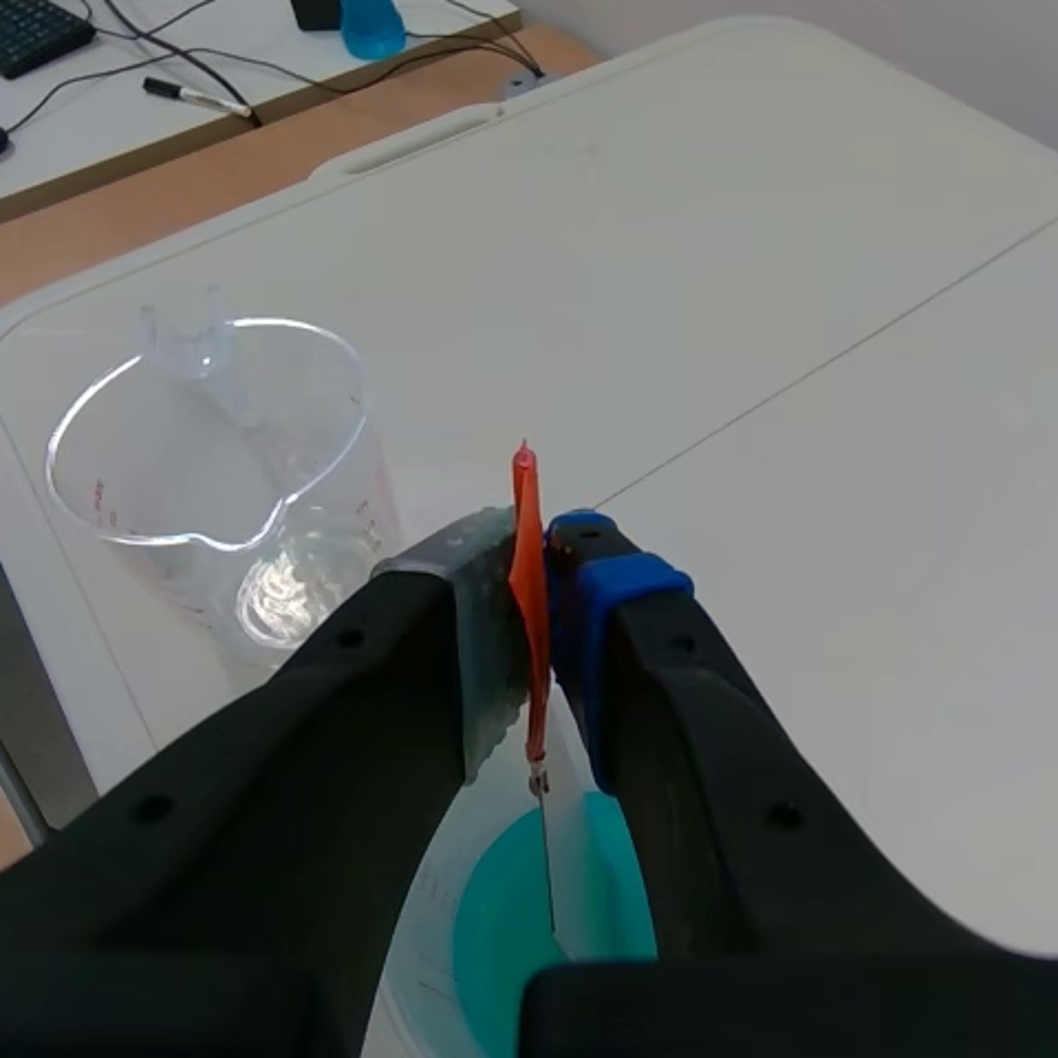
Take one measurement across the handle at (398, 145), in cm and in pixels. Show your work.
Actual size ≈ 12.1 cm
Edges: (310, 180), (502, 106)
Size in the image = √((502 - 310)² + (180 - 106)²) = 206 px
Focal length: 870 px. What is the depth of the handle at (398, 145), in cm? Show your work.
Distance from the camera = focal length · actual size / size in the image = 870 · 12.1 / 206 = 51.1 cm
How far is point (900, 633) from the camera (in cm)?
31.6
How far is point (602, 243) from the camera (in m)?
0.438
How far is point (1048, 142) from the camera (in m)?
0.605
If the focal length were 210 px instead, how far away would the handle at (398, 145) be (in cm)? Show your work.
Distance from the camera = focal length · actual size / size in the image = 210 · 12.1 / 206 = 12.3 cm
